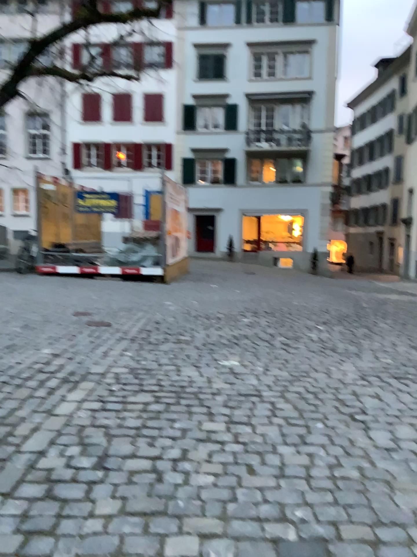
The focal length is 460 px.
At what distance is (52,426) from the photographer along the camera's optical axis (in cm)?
283

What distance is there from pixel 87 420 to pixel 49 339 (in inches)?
76.8

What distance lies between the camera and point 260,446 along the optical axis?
8.71 ft

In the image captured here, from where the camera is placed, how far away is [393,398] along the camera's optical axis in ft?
11.6

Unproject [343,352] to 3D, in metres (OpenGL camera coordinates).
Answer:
(1.41, -0.83, -4.75)

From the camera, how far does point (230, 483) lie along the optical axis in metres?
2.24

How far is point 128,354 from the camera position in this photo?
438 cm

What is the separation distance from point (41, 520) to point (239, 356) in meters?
2.78

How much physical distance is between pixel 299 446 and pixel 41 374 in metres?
2.17

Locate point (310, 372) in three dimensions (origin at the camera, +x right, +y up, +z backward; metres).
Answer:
(0.93, -0.90, -4.11)

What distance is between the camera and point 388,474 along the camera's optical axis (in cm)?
238

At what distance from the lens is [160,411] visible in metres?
3.11

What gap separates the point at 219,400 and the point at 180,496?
1.25 metres

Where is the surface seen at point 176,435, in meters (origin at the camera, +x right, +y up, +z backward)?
(-0.19, -0.98, -2.76)

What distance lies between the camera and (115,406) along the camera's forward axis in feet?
10.3

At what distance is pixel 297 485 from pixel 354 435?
767 millimetres

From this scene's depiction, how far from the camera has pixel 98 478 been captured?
2258 millimetres
